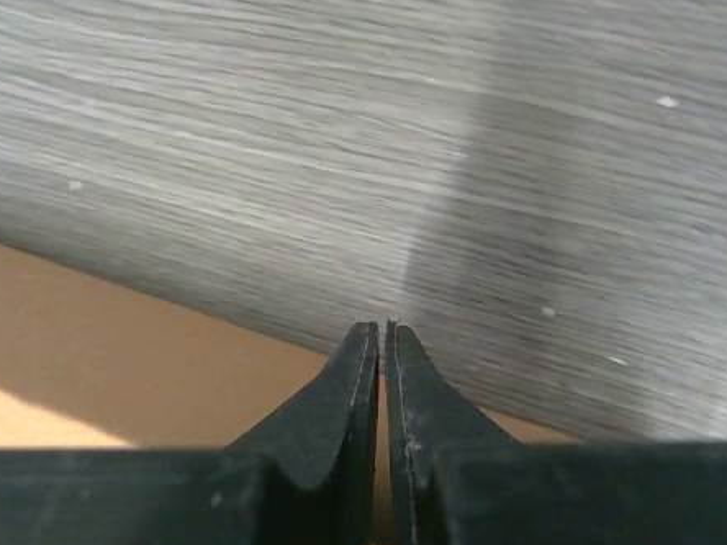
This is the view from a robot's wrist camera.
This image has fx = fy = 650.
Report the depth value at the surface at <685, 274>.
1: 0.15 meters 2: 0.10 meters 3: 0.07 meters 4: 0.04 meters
1

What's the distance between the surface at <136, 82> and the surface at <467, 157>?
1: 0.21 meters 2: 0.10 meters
2

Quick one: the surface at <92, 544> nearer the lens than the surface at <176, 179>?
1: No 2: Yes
2

